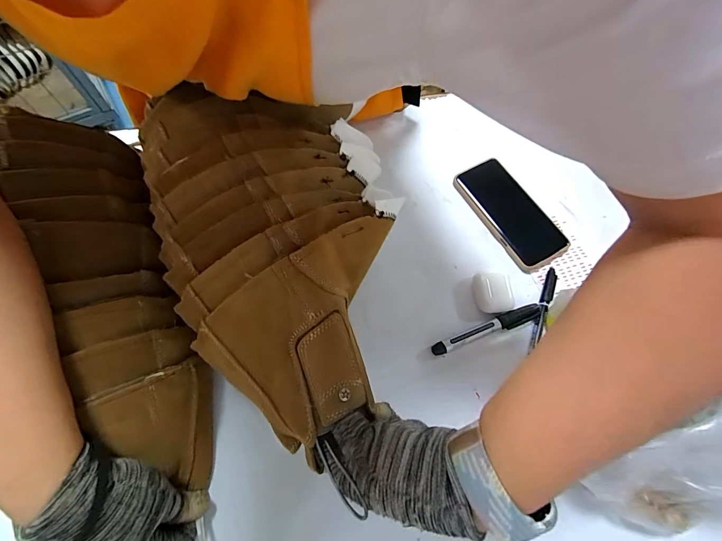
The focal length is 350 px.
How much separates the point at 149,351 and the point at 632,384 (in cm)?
33.2

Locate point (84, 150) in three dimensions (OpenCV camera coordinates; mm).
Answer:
(-251, -109, 314)

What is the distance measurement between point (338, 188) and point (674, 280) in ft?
0.84

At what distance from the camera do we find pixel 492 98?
0.583ft

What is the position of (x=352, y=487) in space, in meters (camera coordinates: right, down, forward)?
(-0.006, 0.146, 0.233)

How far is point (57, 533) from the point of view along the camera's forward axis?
22.2cm

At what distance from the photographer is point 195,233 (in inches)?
10.58

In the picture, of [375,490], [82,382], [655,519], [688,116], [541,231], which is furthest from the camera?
[541,231]

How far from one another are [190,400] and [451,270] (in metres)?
0.32

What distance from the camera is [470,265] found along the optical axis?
435 millimetres

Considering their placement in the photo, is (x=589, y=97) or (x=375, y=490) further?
(x=375, y=490)

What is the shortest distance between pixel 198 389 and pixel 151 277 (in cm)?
11.0

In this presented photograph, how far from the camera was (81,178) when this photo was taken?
1.002 feet

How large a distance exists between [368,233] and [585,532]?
1.218 feet

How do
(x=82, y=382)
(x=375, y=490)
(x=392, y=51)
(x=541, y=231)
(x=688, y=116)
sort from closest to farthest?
(x=688, y=116) → (x=392, y=51) → (x=375, y=490) → (x=82, y=382) → (x=541, y=231)

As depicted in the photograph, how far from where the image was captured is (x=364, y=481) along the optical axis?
0.22 m

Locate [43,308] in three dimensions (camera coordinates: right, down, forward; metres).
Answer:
(-0.217, 0.026, 0.236)

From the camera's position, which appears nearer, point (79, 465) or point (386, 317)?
point (79, 465)

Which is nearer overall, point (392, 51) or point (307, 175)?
point (392, 51)

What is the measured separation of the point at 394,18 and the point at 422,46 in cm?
1.9

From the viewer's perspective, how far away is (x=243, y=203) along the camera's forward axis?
0.27 metres

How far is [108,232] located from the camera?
0.30m

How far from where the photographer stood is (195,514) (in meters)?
0.31
